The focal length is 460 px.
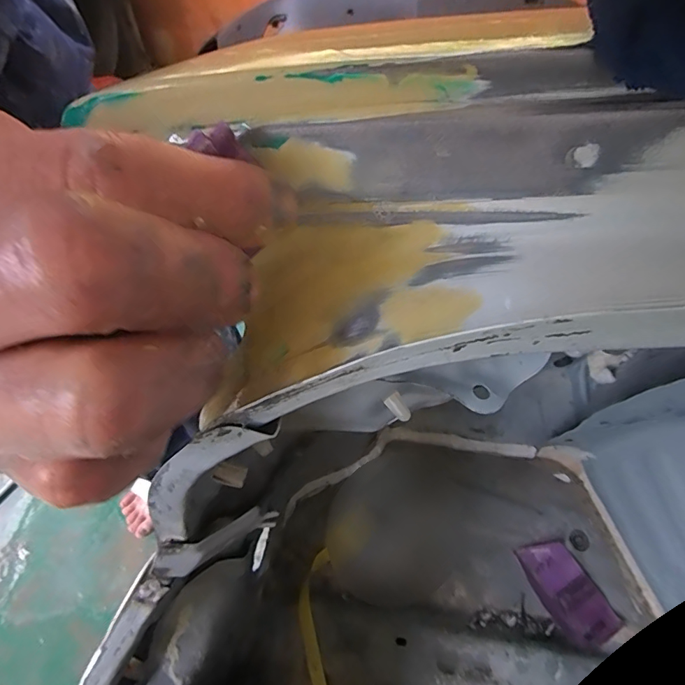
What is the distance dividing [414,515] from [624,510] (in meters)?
0.240

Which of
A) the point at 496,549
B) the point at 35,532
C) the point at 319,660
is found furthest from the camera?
the point at 35,532

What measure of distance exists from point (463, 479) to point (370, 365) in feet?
1.775

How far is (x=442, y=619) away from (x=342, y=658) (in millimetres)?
117

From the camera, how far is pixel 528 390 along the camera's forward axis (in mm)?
605

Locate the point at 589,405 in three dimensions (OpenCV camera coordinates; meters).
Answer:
(0.333, 0.084, 0.614)

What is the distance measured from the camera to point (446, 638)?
48.9 centimetres

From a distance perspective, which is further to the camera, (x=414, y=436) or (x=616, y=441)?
(x=414, y=436)

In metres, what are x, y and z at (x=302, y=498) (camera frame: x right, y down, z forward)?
(-0.050, 0.194, 0.565)

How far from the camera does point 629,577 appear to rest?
52.9 centimetres

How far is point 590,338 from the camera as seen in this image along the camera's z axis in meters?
0.090

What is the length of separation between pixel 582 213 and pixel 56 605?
3.844 ft

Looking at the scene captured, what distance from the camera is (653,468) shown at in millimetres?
481

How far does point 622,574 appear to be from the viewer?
0.531m

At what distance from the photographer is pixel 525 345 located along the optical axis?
3.64 inches

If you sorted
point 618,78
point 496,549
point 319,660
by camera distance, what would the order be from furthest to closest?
1. point 496,549
2. point 319,660
3. point 618,78

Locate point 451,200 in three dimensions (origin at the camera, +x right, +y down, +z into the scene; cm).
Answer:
(2.8, -3.6, 11.7)

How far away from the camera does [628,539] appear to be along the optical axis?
52.8 cm

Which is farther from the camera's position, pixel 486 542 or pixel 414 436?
pixel 414 436

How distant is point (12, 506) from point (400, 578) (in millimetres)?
928

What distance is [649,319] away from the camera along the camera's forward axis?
0.084 meters

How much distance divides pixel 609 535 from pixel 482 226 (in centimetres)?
58.5
